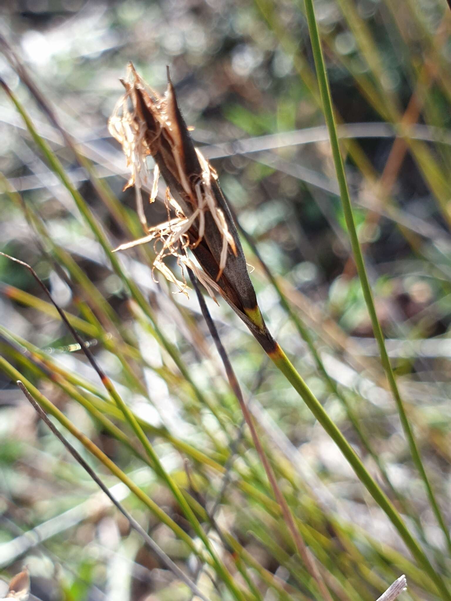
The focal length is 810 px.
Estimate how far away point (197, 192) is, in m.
0.076
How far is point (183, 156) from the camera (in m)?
0.075
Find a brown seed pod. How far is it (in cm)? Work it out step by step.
Pixel: (183, 197)
Edge pixels: (127, 70), (267, 344)
Apparent span = √((267 − 127)² + (344 − 70)²) = 308 px
Real span ≈ 3.0 cm
Depth = focal length × real span / apparent span = 810 × 3.0 / 308 = 7.9 cm
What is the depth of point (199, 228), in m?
0.079
